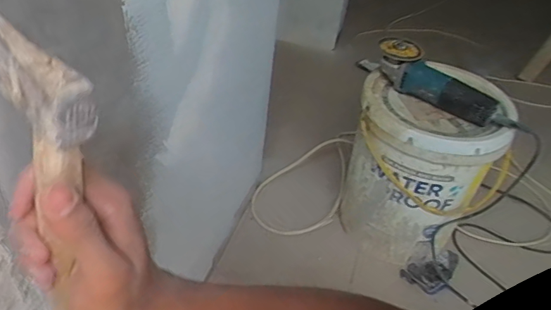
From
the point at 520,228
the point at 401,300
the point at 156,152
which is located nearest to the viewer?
the point at 156,152

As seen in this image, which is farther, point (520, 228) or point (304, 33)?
point (304, 33)

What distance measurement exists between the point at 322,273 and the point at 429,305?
0.787 feet

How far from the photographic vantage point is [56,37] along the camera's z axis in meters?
0.364

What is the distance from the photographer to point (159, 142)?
583mm

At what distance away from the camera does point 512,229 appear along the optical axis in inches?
45.03

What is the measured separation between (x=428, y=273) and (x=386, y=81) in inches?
17.08

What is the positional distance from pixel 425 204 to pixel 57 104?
2.718 feet

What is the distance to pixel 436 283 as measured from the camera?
1003 millimetres

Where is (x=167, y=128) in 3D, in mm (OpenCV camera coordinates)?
(-138, -34, 589)

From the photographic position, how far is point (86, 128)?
24.0cm

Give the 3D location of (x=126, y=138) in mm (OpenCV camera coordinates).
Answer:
(-164, -18, 510)

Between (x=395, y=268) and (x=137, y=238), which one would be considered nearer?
(x=137, y=238)

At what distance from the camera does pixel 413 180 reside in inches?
35.28

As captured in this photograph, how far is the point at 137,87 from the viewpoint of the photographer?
1.640ft

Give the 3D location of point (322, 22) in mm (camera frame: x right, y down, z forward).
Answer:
(179, -503, 1754)

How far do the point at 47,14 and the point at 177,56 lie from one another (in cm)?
22.5

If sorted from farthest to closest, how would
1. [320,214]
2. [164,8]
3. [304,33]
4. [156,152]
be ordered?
[304,33] > [320,214] > [156,152] > [164,8]

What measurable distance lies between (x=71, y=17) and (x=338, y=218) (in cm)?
84.9

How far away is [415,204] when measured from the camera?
36.80 inches

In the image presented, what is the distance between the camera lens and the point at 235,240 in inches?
41.38

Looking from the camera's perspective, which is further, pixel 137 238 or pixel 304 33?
pixel 304 33

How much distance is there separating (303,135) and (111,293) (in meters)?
1.071
